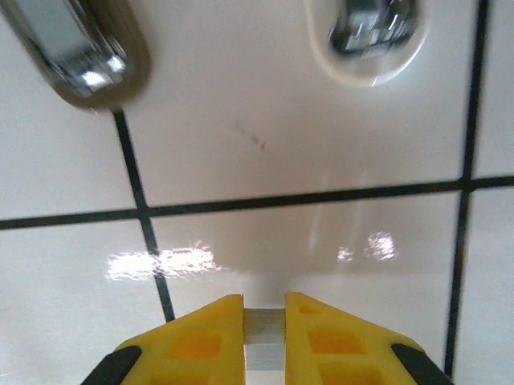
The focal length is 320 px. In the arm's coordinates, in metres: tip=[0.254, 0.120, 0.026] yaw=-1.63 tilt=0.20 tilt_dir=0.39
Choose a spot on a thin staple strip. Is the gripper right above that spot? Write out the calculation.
Thin staple strip: pixel (265, 335)
Where the gripper would land: (263, 312)
Offset right in the image ≈ 0.001 m
Offset up in the image ≈ -0.005 m
Image right, in the arm's axes = (cos(yaw), sin(yaw)) = (cos(-1.63), sin(-1.63)) = (-0.059, -0.998)
Image up, in the arm's axes = (-sin(yaw), cos(yaw)) = (0.998, -0.059)
Move = offset right * image right + offset up * image up = 0.001 * (-0.059, -0.998) + (-0.005) * (0.998, -0.059) = (-0.005, -0.001) m
New position = tip + move = (0.254, 0.120) + (-0.005, -0.001) = (0.249, 0.119) m
Distance to move = sqrt((-0.005)^2 + (-0.001)^2) = 0.005 m
Lined up (within 0.02 m)? 0.005 < 0.02, so yes
